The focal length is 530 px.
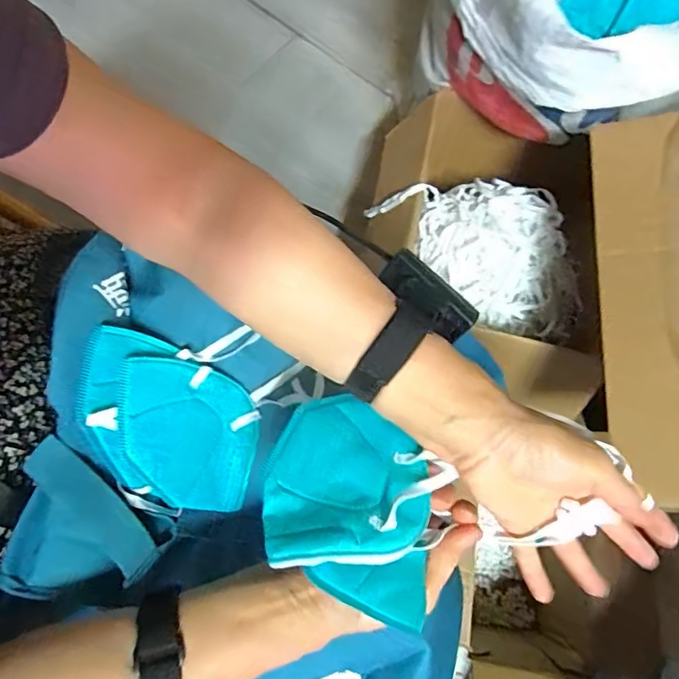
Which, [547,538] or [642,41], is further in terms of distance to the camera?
[642,41]

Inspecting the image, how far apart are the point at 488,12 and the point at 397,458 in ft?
1.607

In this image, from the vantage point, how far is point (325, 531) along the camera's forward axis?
311 mm

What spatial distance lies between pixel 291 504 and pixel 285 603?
63mm

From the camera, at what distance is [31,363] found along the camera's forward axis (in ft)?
1.246

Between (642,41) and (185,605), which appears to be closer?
(185,605)

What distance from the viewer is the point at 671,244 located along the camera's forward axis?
49.7cm

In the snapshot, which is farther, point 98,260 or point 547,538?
point 98,260

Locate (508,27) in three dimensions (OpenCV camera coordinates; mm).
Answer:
(173, -320, 540)

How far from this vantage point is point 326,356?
12.76 inches

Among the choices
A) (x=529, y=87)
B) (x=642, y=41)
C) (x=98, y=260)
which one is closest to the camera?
(x=98, y=260)

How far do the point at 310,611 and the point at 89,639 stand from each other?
12.8 centimetres

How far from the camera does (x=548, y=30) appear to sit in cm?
49.7

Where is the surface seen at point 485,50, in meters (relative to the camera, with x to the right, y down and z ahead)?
(0.164, -0.325, 0.591)

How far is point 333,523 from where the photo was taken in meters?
0.315

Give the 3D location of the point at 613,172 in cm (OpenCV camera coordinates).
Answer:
(28.9, -17.6, 55.5)

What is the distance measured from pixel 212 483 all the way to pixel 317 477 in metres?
0.112

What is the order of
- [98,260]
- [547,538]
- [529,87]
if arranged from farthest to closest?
[529,87], [98,260], [547,538]

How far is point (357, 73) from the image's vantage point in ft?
3.841

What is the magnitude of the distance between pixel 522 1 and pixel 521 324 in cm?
36.4

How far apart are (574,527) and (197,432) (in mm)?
278

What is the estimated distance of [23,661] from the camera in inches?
11.41

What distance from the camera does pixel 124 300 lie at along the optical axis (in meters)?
0.424
